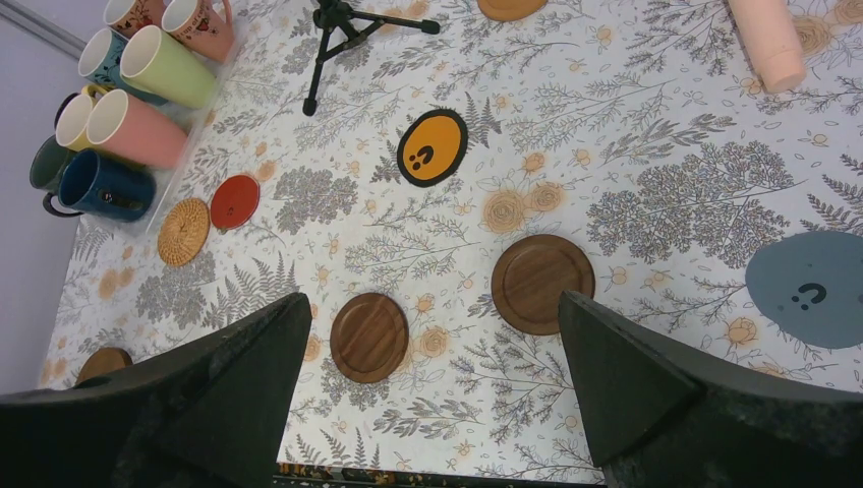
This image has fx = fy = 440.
**What's the approach distance from the fingertips to the tan wooden coaster at pixel (369, 336)? Tell me briefly.**
Still 5.3 inches.

**What's the z-distance of the grey-blue coaster at pixel (804, 271) from the camera? Tell me briefly.**
It's about 12.4 inches away.

**The tan wooden coaster at pixel (369, 336), left or right of the fingertips, and how much? Tell me briefly.**
I'd say 2.6 inches to the left.

**lateral delta fingertips to the grey-blue coaster at pixel (804, 271)
Tell me briefly.**
10.5 inches to the right, roughly.

